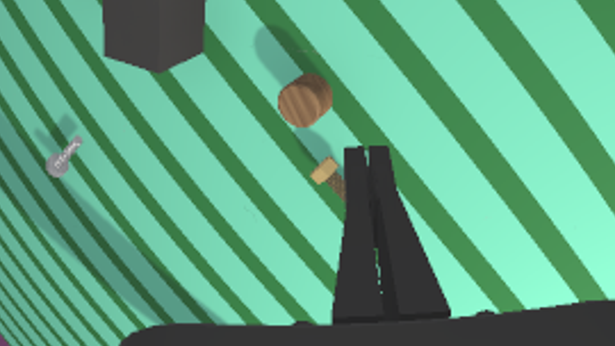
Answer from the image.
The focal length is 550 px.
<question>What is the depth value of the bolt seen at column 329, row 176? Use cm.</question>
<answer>Around 31.7 cm</answer>
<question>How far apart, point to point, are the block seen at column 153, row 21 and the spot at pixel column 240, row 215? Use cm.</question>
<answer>Around 15.1 cm</answer>
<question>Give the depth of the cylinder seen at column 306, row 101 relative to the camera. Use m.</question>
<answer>Around 0.290 m</answer>
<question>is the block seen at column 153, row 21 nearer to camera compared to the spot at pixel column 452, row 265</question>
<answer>Yep</answer>
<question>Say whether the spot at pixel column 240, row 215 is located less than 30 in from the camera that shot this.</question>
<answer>Yep</answer>
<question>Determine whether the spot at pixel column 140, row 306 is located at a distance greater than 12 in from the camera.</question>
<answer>Yep</answer>
